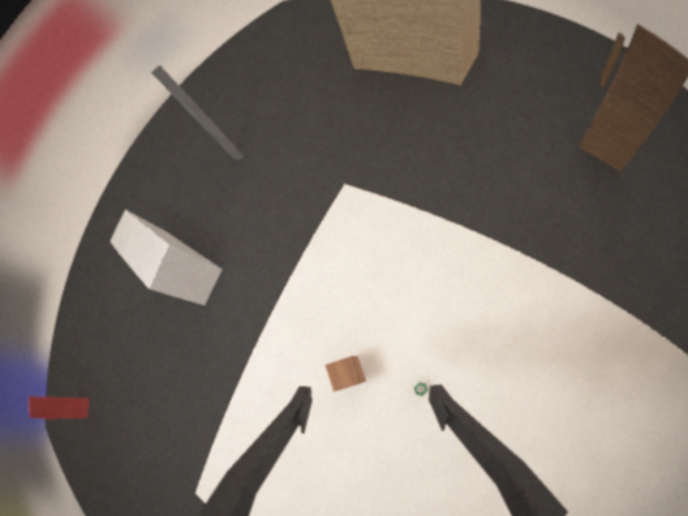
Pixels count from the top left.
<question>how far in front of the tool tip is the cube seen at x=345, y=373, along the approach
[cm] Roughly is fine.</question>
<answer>I'd say 8 centimeters.</answer>
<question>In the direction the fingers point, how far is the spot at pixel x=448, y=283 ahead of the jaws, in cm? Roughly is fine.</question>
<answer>12 centimeters from the fingertips.</answer>
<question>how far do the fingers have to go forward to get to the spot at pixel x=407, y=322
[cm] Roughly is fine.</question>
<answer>11 centimeters.</answer>
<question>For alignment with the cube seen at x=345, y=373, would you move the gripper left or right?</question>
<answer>left</answer>
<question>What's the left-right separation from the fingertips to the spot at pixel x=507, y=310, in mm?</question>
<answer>Approximately 150 millimeters to the right.</answer>
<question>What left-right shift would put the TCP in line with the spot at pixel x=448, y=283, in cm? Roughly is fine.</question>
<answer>For the spot at pixel x=448, y=283: 9 centimeters to the right.</answer>
